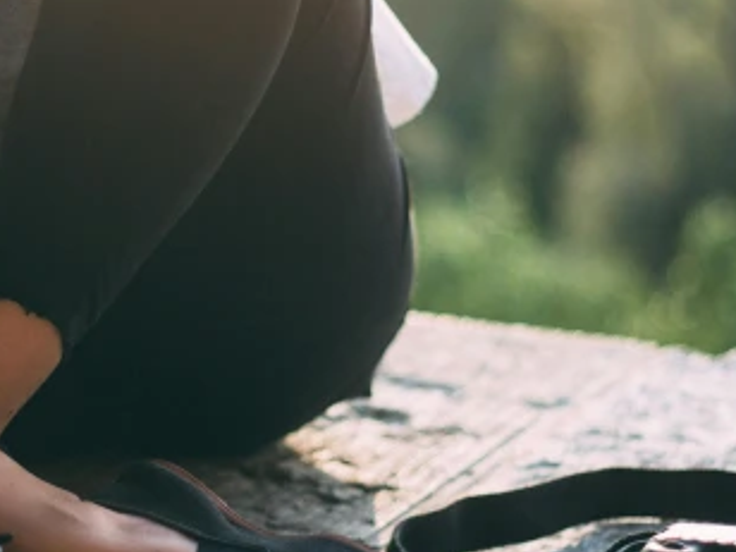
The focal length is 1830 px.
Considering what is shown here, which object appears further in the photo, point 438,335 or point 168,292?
point 438,335

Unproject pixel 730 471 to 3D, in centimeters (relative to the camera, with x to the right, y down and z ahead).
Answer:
(27, 15, 141)

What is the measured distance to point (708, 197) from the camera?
61.4ft

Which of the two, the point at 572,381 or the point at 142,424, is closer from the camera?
the point at 142,424

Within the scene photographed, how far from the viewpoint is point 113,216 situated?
1060 mm

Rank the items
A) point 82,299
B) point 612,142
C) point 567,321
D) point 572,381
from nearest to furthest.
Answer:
point 82,299, point 572,381, point 567,321, point 612,142

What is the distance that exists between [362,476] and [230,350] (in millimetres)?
273

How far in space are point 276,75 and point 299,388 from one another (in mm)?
253

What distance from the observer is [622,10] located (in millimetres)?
20176

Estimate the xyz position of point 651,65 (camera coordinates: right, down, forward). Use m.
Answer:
(2.93, -2.18, 19.29)

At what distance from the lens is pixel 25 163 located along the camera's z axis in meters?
1.05

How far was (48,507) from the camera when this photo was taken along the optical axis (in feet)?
3.37

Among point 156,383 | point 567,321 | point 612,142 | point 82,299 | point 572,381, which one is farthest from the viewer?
point 612,142

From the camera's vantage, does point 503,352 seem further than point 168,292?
Yes

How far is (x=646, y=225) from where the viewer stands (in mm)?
18984

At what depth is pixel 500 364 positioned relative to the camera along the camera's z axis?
6.19 ft

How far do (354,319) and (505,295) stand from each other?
46.0 ft

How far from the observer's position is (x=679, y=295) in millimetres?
15447

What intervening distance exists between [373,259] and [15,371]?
31 centimetres

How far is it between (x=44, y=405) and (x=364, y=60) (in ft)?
1.12

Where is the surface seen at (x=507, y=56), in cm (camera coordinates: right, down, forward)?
(181, -286, 2403)

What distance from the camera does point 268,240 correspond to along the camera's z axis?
1234 millimetres

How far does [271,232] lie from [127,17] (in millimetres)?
209
